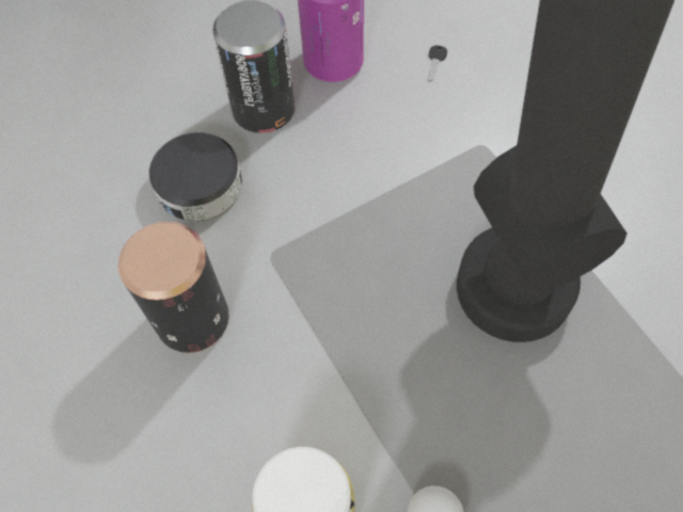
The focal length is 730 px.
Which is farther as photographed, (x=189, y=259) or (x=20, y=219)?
(x=20, y=219)

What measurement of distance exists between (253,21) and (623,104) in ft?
1.25

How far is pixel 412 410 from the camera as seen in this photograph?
61.1 cm

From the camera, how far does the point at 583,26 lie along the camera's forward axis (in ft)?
1.08

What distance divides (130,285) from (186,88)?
316 mm

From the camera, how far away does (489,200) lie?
1.766ft

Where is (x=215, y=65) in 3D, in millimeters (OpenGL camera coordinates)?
(-138, 207, -794)

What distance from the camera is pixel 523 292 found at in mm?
595

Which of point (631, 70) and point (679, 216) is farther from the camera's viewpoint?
point (679, 216)

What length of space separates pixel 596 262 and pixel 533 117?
0.578ft

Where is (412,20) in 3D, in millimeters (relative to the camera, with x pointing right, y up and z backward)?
(80, 264, -819)

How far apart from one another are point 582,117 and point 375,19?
0.48 m

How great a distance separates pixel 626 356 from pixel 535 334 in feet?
0.28

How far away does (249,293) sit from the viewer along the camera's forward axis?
666 mm

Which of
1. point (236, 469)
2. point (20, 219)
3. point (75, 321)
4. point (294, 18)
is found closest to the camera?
point (236, 469)

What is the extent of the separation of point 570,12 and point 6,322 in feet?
1.80

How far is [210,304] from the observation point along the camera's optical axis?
0.59m

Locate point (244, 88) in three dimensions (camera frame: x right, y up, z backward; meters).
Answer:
(-0.091, 0.158, -0.685)

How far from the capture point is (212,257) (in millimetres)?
684

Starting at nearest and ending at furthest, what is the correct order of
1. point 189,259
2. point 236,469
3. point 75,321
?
point 189,259
point 236,469
point 75,321

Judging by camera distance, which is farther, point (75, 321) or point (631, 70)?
point (75, 321)

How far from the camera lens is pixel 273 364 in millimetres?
634

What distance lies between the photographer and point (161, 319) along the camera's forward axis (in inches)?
22.45
